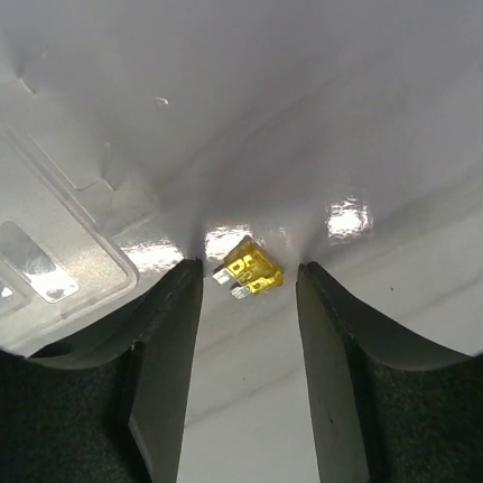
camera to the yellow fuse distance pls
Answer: 149 mm.
